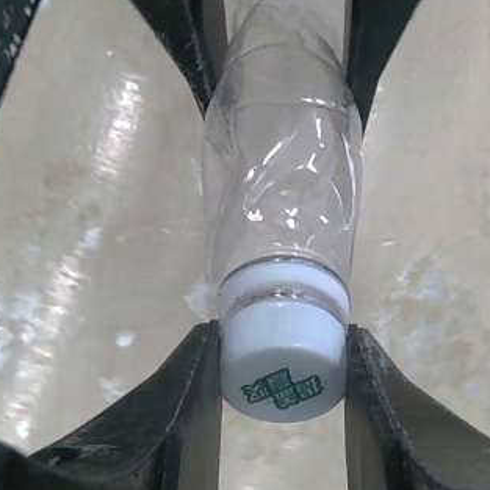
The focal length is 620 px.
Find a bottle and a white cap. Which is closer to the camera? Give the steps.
Bottle: at (284, 126), depth ≈ 15.8 cm
White cap: at (284, 359), depth ≈ 13.1 cm
Compare the depths: 13.1 < 15.8
Closer to the camera: white cap
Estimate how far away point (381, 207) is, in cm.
37.2
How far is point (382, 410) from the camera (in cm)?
9.2
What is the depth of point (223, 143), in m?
0.17
